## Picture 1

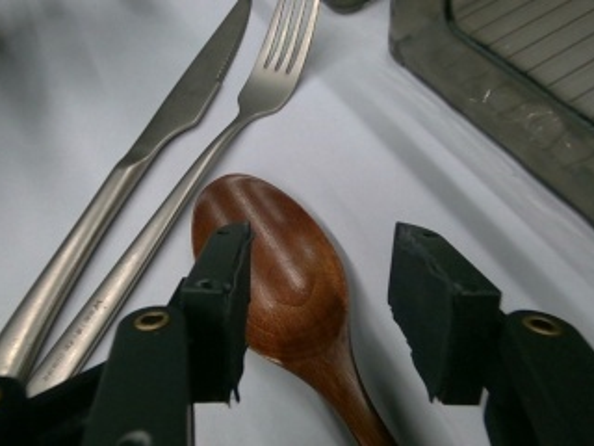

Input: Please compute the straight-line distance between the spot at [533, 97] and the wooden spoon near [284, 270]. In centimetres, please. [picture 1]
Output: 8.9 centimetres
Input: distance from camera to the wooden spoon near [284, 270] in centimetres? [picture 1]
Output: 10.7 centimetres
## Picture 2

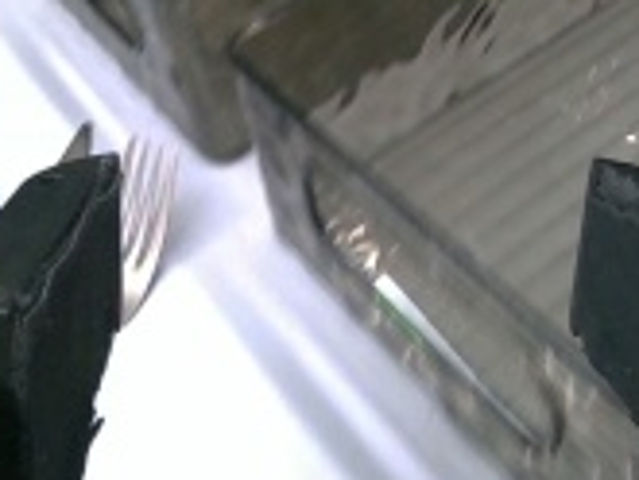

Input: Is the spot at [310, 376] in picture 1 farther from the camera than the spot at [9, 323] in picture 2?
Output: yes
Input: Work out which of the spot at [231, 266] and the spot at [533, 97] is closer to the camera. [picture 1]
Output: the spot at [231, 266]
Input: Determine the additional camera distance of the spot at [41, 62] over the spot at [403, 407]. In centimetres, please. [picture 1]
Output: 10.5 centimetres
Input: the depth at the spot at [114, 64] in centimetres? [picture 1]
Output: 20.6 centimetres
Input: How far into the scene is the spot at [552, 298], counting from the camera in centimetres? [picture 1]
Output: 12.0 centimetres
